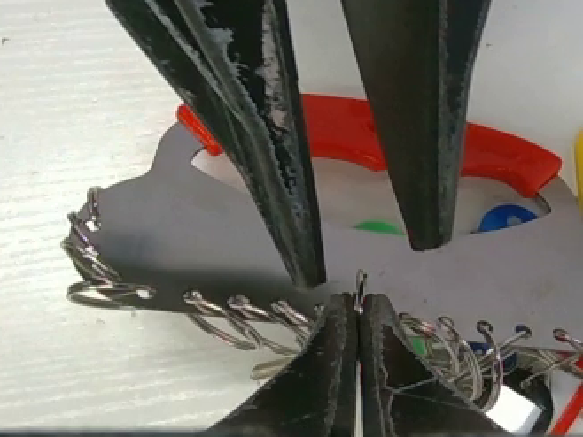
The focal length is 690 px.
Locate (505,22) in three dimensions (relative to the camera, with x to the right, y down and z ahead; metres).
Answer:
(0.073, -0.067, 0.230)

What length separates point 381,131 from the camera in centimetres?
14.7

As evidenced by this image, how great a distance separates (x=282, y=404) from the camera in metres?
0.087

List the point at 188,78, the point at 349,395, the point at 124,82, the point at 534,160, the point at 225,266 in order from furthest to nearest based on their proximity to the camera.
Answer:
the point at 124,82 → the point at 534,160 → the point at 225,266 → the point at 188,78 → the point at 349,395

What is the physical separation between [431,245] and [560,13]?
134 millimetres

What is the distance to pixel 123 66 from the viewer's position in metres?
0.232

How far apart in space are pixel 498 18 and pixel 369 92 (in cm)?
10.7

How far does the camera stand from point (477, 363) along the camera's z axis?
0.164m

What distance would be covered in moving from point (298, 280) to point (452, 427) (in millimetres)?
65

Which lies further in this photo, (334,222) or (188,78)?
(334,222)

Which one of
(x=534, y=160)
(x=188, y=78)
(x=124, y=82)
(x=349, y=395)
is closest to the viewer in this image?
(x=349, y=395)

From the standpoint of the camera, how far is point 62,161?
225mm

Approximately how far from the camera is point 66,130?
22.7 cm

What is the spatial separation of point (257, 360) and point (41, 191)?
0.085m

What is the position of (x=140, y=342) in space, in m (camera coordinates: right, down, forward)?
(-0.044, 0.037, 0.209)

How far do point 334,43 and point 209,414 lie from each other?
0.124 metres

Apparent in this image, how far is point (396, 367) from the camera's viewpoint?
99mm

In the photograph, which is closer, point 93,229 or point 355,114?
point 93,229

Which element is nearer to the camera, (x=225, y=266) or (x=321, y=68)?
(x=225, y=266)

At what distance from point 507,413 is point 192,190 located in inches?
4.16

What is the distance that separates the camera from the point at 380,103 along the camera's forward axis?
144 millimetres

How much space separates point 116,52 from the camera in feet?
0.767

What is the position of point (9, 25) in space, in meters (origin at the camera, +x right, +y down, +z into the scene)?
(-0.091, -0.063, 0.238)
